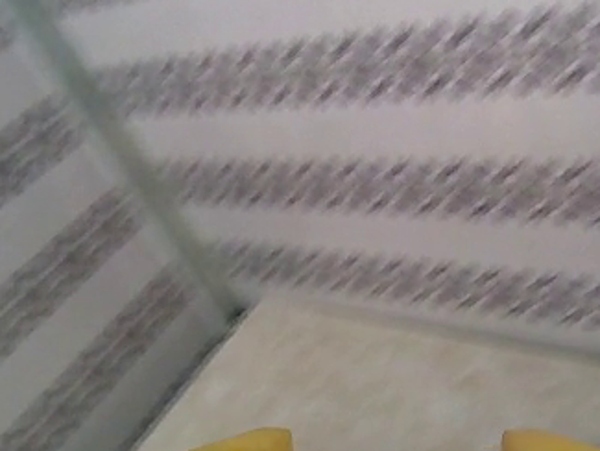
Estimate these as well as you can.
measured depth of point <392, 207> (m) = 0.734
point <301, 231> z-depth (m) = 0.858
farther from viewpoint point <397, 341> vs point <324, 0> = point <397, 341>
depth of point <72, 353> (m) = 0.916
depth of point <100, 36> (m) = 0.818
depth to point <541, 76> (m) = 0.530
